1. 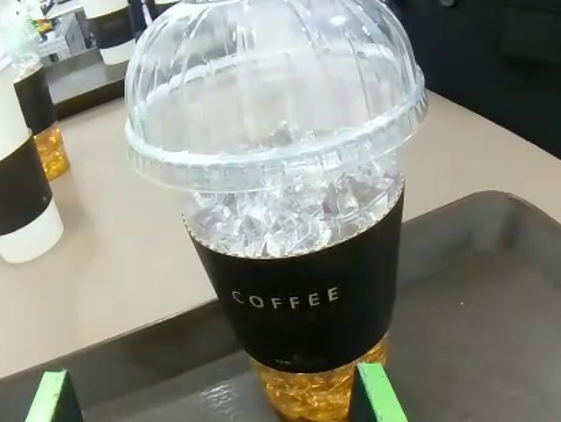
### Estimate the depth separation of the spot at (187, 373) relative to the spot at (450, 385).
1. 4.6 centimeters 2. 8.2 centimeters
1.

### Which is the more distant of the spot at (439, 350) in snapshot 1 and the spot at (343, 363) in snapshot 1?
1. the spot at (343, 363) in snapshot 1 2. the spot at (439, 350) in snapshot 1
2.

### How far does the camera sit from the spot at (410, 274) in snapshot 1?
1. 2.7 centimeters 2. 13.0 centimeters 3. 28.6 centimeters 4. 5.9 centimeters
3.

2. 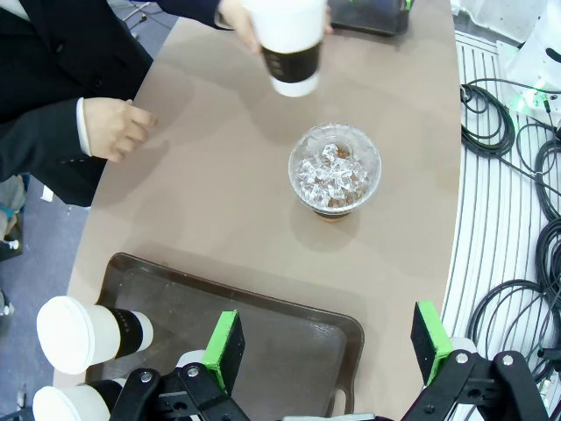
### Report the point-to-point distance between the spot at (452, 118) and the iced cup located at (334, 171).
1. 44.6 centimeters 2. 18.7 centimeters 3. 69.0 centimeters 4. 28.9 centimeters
4.

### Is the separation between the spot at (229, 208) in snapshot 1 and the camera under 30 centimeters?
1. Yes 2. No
1.

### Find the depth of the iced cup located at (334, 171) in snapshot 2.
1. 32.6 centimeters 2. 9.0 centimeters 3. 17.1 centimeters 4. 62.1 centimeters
1.

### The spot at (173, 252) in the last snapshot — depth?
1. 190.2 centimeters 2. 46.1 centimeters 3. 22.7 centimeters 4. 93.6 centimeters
2.

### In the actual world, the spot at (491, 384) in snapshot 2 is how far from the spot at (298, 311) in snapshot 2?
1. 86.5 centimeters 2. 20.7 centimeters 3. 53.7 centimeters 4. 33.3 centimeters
4.

